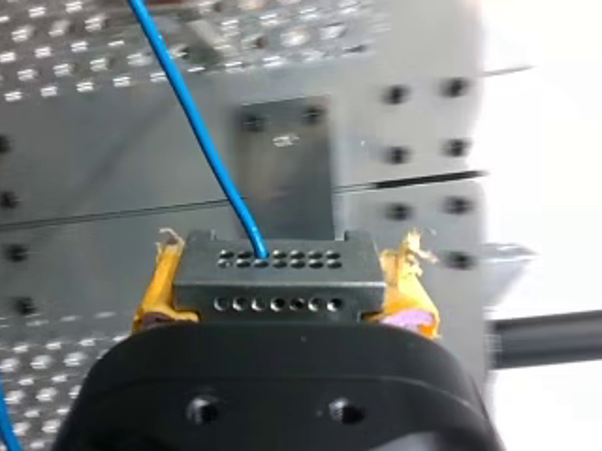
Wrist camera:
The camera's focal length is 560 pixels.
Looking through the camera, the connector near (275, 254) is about 12.4 cm away.
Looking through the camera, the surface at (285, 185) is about 29.9 cm away.
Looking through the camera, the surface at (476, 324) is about 31.3 cm away.
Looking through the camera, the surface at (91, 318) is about 31.7 cm away.
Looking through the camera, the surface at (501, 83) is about 31.5 cm away.
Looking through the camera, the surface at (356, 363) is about 8.0 cm away.
